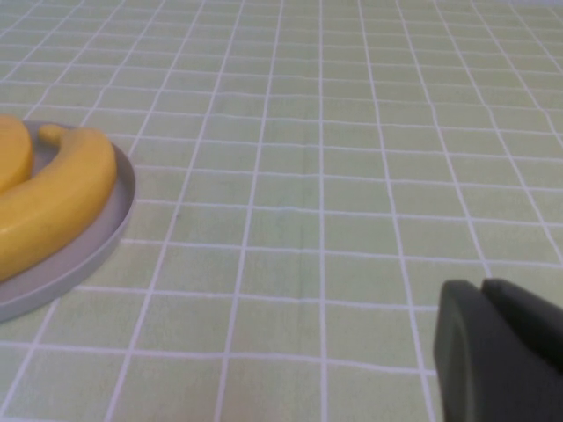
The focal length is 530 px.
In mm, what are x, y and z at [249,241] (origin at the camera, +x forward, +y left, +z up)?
(348, 20, -12)

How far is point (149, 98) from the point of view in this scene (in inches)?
19.12

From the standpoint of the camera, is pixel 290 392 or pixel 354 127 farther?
pixel 354 127

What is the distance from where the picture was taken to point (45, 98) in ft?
1.559

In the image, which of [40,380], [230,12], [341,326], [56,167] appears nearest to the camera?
[40,380]

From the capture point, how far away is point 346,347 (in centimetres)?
28.7

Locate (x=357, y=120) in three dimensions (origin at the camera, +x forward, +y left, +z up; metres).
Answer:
(0.470, -0.068, 0.090)

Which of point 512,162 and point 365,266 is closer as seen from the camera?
point 365,266

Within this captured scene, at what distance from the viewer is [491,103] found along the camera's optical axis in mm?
500

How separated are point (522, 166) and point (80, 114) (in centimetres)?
36.6

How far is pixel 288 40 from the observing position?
1.950ft

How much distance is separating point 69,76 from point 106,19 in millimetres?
144

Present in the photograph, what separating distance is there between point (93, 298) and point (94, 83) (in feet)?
0.879

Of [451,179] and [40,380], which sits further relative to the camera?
[451,179]

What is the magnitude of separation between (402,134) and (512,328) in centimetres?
37.8

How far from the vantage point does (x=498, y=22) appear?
2.160 ft

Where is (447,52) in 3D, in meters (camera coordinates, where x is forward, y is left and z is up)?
(0.586, -0.182, 0.186)

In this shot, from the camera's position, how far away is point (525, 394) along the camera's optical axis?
7.2 centimetres

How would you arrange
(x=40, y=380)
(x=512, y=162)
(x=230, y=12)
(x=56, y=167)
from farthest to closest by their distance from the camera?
(x=230, y=12)
(x=512, y=162)
(x=56, y=167)
(x=40, y=380)

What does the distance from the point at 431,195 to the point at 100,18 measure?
44.6 centimetres

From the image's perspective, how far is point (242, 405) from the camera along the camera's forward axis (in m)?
0.260

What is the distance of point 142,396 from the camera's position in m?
0.262

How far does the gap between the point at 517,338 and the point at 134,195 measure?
304mm
